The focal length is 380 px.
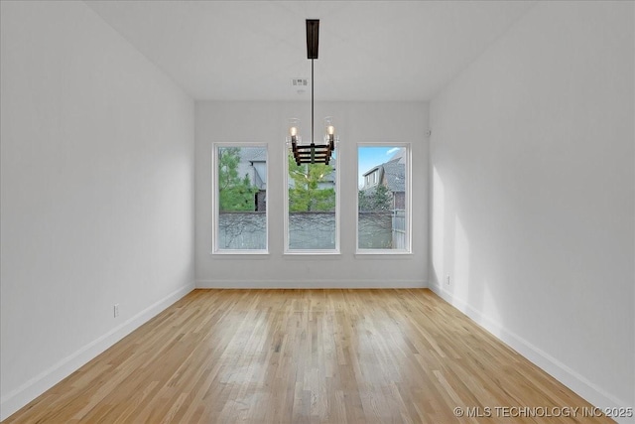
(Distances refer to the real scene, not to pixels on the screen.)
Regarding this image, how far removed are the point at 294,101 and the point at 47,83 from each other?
13.0 feet

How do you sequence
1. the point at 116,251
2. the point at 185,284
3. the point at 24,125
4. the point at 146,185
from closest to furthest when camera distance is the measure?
the point at 24,125
the point at 116,251
the point at 146,185
the point at 185,284

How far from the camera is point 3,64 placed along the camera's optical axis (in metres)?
2.49

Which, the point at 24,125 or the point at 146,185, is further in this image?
the point at 146,185

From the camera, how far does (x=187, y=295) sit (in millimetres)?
5887

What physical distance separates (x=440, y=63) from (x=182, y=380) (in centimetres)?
441

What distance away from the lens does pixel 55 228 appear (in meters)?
2.96

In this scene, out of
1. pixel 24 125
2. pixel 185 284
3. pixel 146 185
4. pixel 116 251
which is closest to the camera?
pixel 24 125

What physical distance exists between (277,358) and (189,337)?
1144mm

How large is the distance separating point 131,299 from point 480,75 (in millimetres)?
4659

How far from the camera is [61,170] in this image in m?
3.04

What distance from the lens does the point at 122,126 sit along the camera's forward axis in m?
4.02

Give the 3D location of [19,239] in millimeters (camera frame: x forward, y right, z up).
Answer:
(2605, -2024, -189)

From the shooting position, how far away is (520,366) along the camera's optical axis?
10.6 feet

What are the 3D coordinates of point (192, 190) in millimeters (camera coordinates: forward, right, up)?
(6309, -2047, 359)

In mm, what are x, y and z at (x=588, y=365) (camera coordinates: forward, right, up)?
(2693, 1904, -1079)

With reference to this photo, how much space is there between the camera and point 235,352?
139 inches

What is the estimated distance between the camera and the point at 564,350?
2.96 metres

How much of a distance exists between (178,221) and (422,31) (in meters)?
4.08

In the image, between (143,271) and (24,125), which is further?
(143,271)

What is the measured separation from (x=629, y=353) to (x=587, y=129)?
1.51 meters

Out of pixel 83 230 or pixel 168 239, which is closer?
pixel 83 230

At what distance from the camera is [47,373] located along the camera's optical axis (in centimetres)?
282
